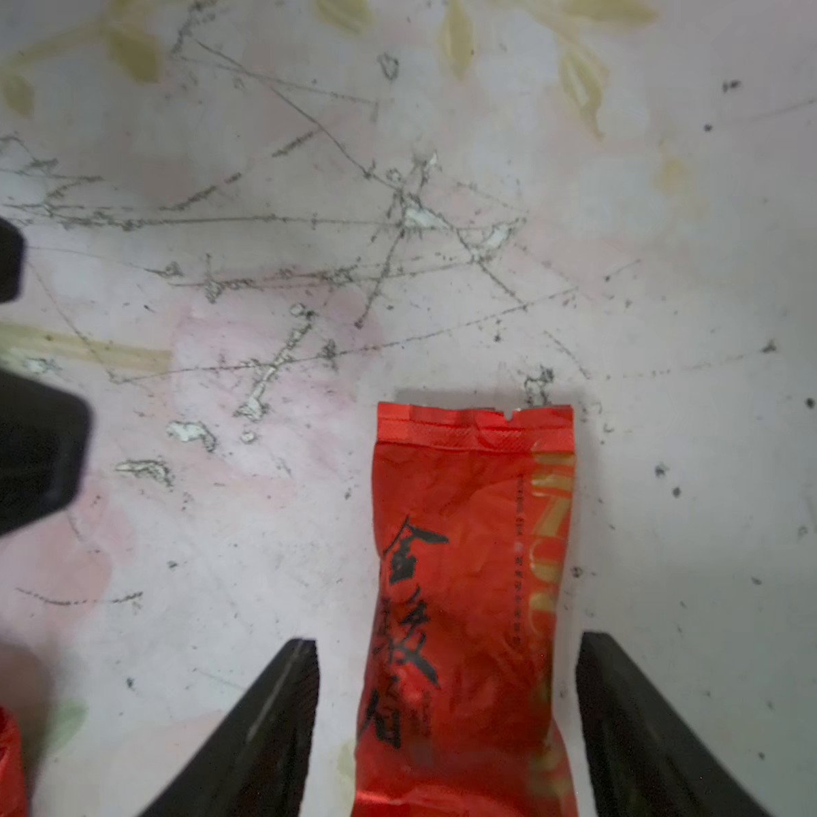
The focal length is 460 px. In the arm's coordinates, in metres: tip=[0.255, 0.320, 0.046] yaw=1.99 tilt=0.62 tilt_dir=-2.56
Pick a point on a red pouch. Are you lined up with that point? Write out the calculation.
Red pouch: pixel (459, 741)
Where the gripper would land if it went straight down: (447, 650)
Error right in the picture ≈ 0.003 m
Error up in the picture ≈ -0.018 m
Picture right, in the arm's axes = (cos(yaw), sin(yaw)) = (cos(1.99), sin(1.99)) = (-0.407, 0.913)
Picture up, in the arm's axes = (-sin(yaw), cos(yaw)) = (-0.913, -0.407)
Move = error right · picture right + error up · picture up = 0.003 · (-0.407, 0.913) + (-0.018) · (-0.913, -0.407) = (0.015, 0.010) m
Target = tip + move = (0.255, 0.320) + (0.015, 0.010) = (0.270, 0.330) m
Length of the move = √(0.015² + 0.010²) = 0.018 m
Lined up (within 0.02 m)? 0.018 < 0.02, so yes
